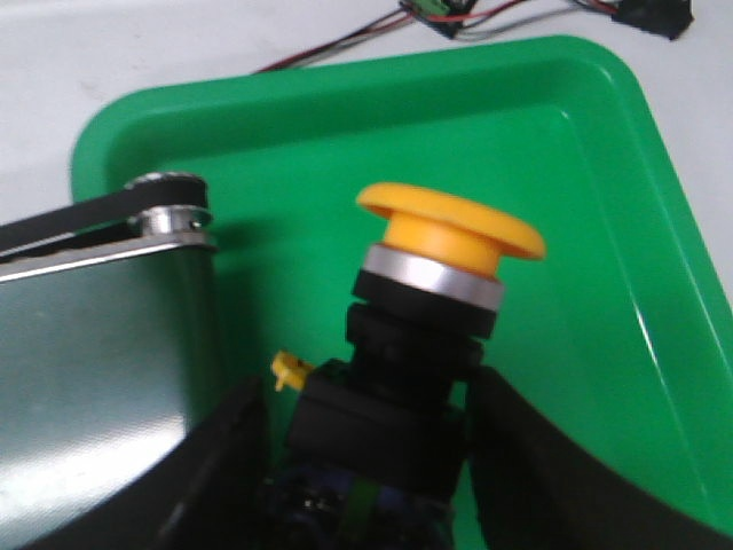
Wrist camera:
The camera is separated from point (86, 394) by 17.3 cm.
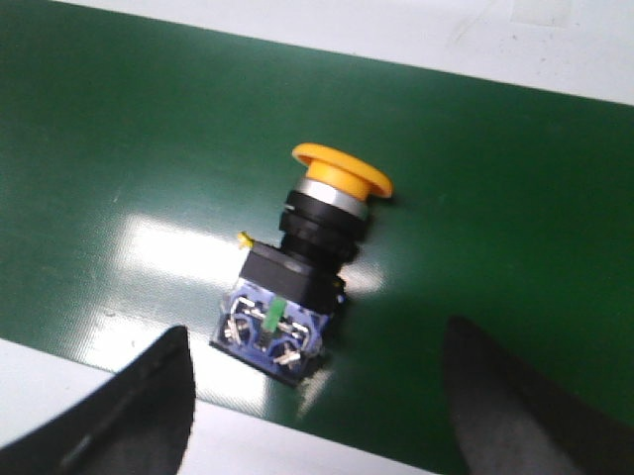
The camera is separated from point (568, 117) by 19.6 cm.
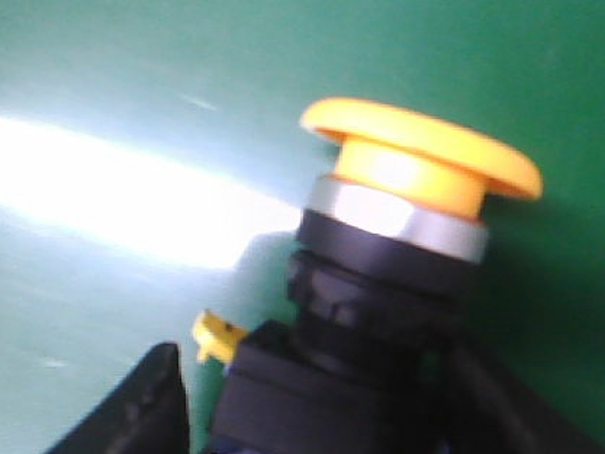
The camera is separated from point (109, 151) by 15.0 cm.
